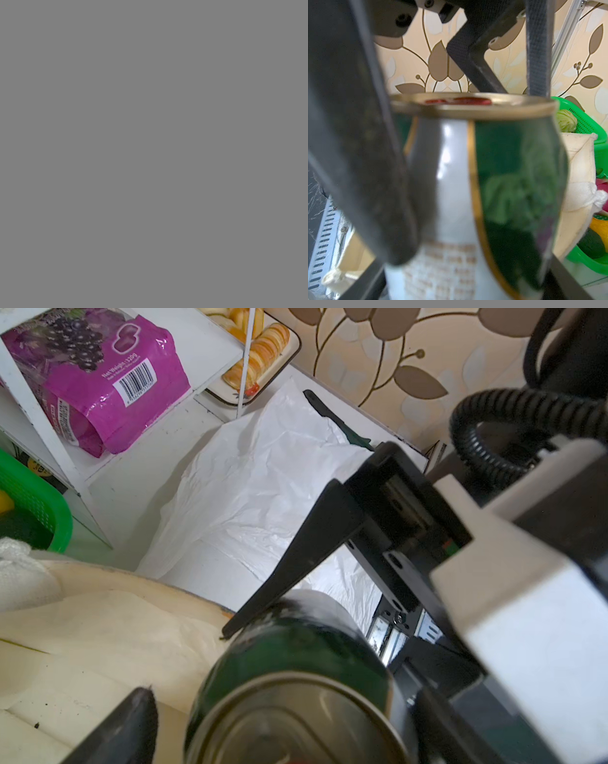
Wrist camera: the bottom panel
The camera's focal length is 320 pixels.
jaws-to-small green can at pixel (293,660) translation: right 0.003 metres, up 0.022 metres, back 0.003 metres
